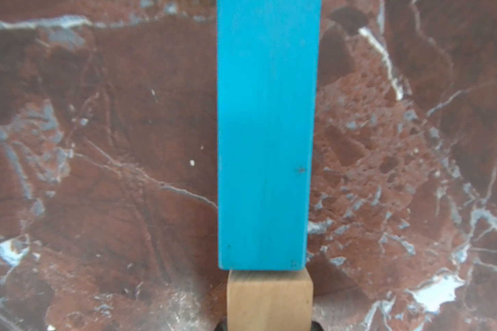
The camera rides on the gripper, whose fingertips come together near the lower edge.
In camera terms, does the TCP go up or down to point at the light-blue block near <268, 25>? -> up
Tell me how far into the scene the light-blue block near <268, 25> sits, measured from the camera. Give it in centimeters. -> around 6.5 centimetres
